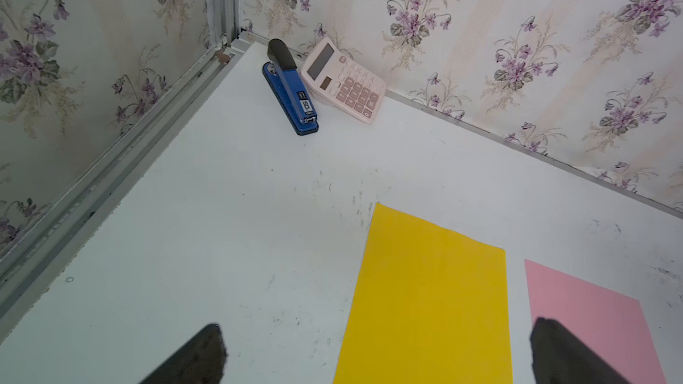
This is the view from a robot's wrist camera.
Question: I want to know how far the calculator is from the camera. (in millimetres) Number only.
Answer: 557

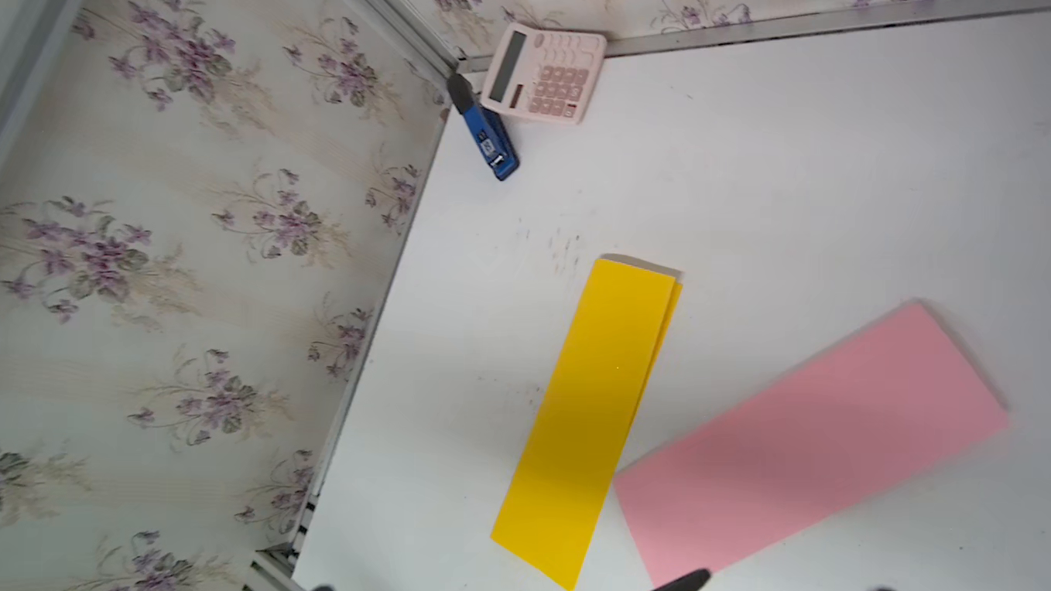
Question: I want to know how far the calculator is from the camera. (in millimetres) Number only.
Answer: 679

